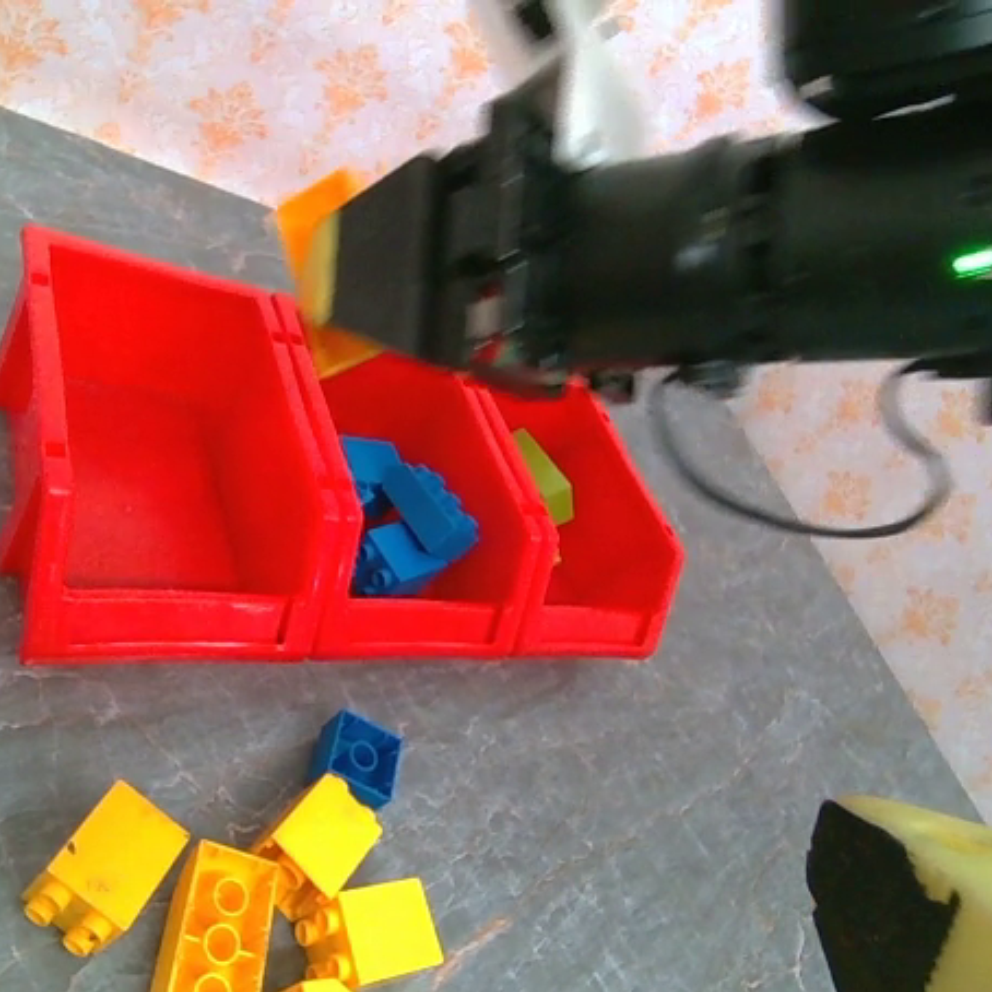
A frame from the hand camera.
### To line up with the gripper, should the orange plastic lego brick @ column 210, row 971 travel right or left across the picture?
right

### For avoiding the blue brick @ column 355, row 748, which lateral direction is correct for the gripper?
right

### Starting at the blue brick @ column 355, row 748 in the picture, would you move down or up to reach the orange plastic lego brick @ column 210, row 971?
down

